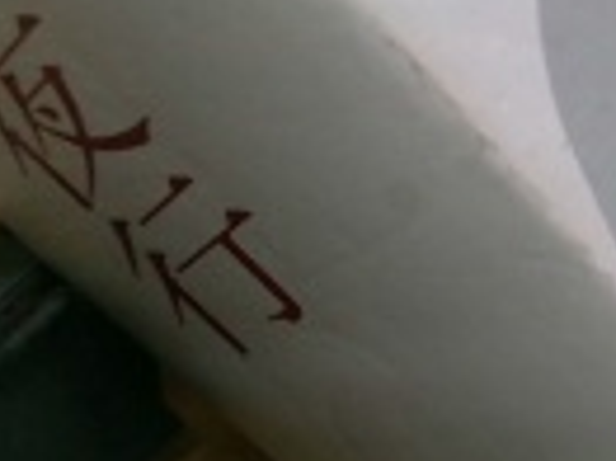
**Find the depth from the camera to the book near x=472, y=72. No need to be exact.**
about 2 inches

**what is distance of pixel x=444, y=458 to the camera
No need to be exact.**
about 3 inches

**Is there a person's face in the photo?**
No, there is no face in it.

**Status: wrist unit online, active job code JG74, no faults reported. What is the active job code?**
The active job code is JG74.

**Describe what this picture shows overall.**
A pale, greyish surface, possibly a book cover or spine, runs diagonally across the view with dark red East Asian characters at the left. A lighter area is at the upper right, and the lower left corner is dark. The picture is close up and rather blurry.

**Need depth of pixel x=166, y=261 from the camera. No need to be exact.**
about 3 inches

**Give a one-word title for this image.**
Lettering

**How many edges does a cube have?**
Twelve edges

